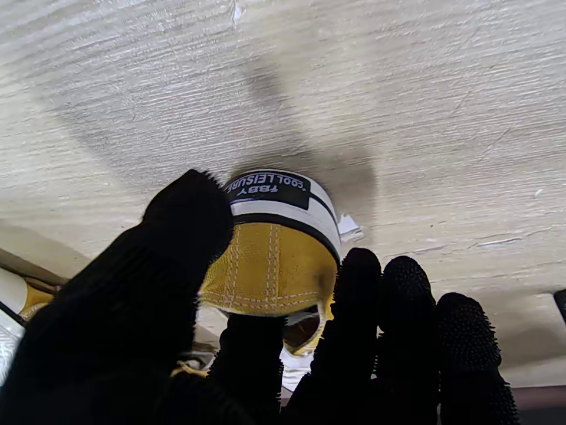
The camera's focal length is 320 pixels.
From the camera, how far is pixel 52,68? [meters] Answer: 0.122 m
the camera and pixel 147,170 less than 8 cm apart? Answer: No
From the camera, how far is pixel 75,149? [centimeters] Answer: 15.0 cm
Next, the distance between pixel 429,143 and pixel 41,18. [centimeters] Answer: 14.2 cm
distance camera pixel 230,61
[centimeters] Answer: 11.4 cm
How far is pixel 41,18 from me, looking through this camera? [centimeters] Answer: 10.9 cm
